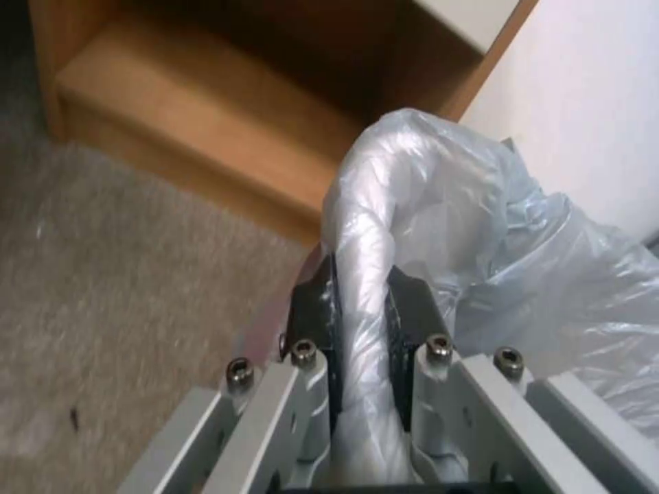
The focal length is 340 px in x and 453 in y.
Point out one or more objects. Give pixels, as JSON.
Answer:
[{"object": "garbage bag", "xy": [522, 274]}]

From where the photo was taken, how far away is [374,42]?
0.59 m

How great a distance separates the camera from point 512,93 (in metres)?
0.52

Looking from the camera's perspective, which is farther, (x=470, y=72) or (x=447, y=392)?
(x=470, y=72)

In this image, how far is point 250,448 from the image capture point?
0.07 m

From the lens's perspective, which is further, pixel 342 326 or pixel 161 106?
pixel 161 106

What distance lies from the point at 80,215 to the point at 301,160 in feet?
0.88

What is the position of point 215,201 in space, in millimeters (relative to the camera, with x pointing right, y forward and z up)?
(-150, 445, 50)

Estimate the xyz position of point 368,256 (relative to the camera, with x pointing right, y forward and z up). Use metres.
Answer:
(0.015, 0.128, -0.001)

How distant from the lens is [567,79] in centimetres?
48.9

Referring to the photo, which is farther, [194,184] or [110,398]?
[194,184]

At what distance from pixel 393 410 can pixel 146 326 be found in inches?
12.72

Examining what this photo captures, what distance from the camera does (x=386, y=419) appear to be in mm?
103

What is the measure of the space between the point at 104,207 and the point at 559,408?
439mm

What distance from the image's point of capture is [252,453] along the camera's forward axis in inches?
2.67

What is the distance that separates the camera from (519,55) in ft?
1.56

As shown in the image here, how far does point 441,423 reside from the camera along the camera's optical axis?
94mm

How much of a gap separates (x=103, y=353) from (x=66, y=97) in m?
0.21
